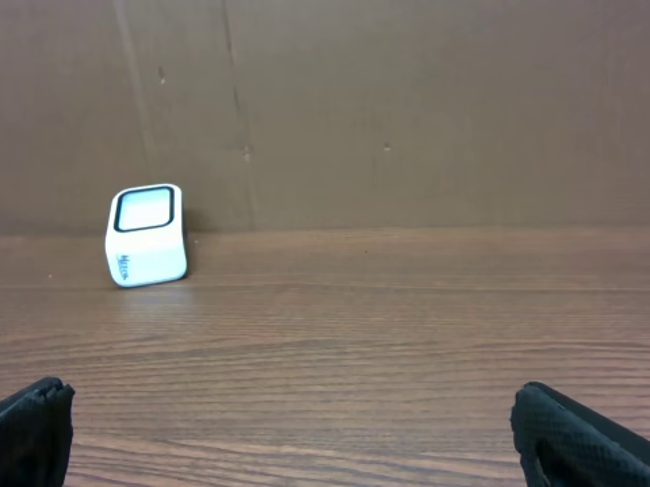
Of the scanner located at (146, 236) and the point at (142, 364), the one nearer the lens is the point at (142, 364).
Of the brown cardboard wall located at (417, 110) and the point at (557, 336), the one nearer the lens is the point at (557, 336).
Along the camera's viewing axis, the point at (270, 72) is 559 millimeters out.
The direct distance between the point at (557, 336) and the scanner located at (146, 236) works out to 439 millimeters.
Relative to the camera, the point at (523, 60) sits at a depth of 525 millimeters.
